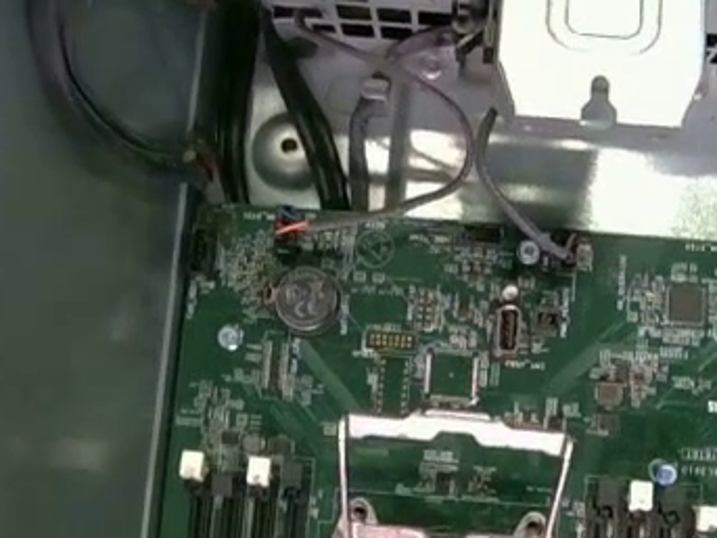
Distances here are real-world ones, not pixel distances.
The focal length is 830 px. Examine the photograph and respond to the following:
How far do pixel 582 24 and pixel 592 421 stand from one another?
0.126 meters

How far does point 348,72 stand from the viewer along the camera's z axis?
300 millimetres

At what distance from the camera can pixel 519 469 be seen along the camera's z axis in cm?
25.7

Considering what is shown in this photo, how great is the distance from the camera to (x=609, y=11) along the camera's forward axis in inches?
7.51

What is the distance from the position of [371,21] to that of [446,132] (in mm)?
45

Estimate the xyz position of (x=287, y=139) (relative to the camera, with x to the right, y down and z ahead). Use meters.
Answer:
(-0.024, -0.045, 0.298)

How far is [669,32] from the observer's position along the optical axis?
0.188 m

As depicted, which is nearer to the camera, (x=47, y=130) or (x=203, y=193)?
(x=47, y=130)

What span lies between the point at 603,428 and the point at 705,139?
0.355 ft

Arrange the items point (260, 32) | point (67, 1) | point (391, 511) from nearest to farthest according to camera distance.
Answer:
1. point (67, 1)
2. point (391, 511)
3. point (260, 32)

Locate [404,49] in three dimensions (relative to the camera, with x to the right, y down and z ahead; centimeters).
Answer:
(1.6, -7.4, 28.4)

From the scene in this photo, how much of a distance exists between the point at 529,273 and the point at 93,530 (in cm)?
15.0

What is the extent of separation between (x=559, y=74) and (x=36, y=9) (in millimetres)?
112

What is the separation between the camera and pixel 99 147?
20.9cm

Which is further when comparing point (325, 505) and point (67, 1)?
point (325, 505)

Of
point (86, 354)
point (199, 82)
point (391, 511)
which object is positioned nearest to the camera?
point (86, 354)

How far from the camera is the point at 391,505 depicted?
260 millimetres

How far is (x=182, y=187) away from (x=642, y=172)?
0.509 feet

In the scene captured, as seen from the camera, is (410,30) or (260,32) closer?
(410,30)

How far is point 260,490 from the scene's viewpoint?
25.3 cm

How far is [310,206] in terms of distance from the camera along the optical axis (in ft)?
0.965

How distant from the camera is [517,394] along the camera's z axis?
0.261 m

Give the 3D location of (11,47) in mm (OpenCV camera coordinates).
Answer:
(-67, -43, 168)
